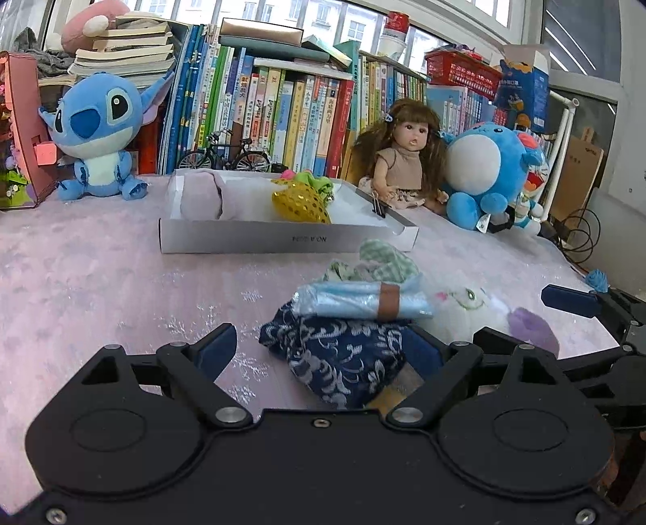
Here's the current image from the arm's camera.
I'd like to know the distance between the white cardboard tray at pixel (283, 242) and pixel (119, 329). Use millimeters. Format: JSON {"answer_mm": 181}
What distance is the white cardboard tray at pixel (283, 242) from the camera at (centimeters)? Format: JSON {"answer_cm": 30.5}
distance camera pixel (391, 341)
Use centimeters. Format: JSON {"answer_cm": 15.6}
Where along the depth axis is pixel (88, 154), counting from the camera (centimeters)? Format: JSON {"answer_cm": 31.3}
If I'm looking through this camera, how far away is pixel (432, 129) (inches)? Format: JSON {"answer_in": 21.0}
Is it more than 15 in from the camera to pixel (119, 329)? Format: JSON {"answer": false}
